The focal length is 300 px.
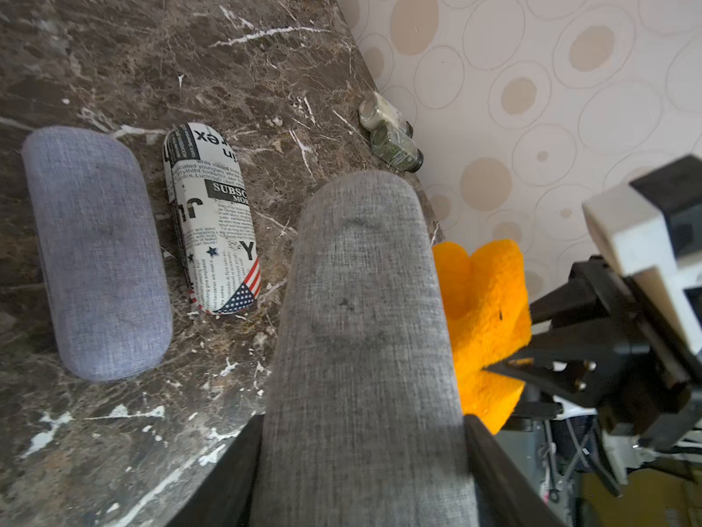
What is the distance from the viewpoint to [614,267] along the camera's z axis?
0.467ft

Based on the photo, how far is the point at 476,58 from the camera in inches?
21.72

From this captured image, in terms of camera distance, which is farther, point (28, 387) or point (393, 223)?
point (28, 387)

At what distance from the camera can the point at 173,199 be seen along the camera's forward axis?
0.827ft

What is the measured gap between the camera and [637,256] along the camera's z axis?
0.13m

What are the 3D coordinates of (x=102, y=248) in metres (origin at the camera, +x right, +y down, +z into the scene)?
(-0.157, -0.009, 0.194)

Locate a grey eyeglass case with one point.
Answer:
(363, 297)

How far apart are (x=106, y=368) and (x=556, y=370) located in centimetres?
29.4

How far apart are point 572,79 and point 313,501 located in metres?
0.66

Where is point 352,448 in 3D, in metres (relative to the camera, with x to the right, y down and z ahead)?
(0.001, 0.044, 0.075)

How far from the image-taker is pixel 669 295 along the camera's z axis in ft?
0.46

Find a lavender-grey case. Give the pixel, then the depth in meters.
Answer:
(96, 250), 0.192 meters

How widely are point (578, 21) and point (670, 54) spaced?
135mm

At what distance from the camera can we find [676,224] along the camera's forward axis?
0.400 ft

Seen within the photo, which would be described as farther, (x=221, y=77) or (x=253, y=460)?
(x=221, y=77)

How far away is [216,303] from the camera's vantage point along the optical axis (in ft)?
0.79

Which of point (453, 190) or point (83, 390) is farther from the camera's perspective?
point (453, 190)

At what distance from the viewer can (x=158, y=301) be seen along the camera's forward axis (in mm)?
214

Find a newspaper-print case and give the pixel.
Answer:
(211, 222)

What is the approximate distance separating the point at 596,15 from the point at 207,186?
61.0 cm
